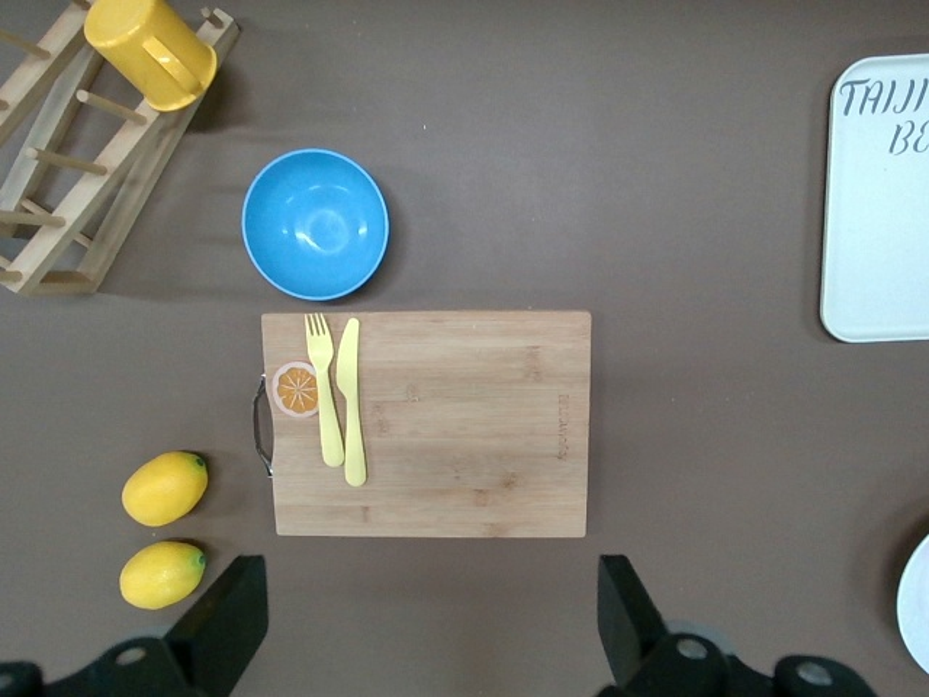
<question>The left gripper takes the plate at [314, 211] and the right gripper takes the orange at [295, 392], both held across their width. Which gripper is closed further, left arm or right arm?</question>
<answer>Right arm</answer>
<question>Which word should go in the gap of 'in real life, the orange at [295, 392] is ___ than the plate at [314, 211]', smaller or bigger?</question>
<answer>Smaller</answer>
